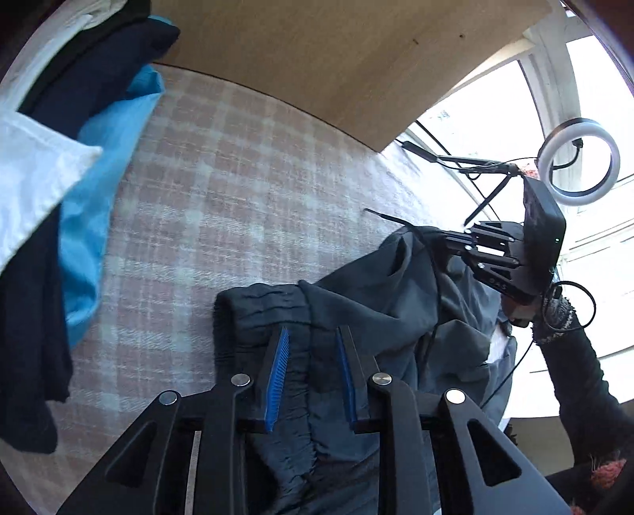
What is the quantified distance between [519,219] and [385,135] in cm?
98.3

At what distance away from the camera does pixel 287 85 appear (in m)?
0.204

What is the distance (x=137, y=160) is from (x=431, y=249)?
26.8cm

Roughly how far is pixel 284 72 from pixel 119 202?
0.200 meters

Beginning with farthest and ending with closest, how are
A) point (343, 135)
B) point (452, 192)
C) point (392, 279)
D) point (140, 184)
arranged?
point (452, 192)
point (343, 135)
point (392, 279)
point (140, 184)

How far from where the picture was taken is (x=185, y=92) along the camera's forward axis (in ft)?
0.485

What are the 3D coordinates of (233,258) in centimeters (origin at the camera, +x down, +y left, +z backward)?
(-0.5, 5.1, -14.8)

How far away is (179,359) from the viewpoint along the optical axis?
0.113m

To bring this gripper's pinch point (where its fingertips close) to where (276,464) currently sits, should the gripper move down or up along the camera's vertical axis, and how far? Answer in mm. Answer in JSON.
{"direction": "down", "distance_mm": 91}

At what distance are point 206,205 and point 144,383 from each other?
0.378 feet

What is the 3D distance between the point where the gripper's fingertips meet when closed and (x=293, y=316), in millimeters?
19

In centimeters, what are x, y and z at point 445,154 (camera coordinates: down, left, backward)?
(-27.6, -32.3, -49.3)

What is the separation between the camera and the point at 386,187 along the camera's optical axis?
290 mm

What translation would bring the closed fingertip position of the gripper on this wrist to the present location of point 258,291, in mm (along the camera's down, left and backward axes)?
(-20, 33, -9)

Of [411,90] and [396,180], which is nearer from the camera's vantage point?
[411,90]

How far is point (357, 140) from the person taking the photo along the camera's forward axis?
28.2 centimetres

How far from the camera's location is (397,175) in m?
0.322

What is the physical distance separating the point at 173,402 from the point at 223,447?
2.8 cm

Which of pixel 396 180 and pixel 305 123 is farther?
pixel 396 180

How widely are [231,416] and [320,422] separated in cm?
11.0

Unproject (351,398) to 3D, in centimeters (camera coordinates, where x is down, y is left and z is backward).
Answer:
(4.2, -1.2, -6.9)

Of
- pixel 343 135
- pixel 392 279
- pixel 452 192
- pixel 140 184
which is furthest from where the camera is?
pixel 452 192

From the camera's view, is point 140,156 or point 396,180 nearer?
point 140,156

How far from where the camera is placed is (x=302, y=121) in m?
0.226

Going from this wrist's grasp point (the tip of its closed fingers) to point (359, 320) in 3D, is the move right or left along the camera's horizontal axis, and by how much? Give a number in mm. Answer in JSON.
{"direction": "right", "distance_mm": 31}

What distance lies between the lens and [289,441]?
127mm

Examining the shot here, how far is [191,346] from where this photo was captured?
0.119m
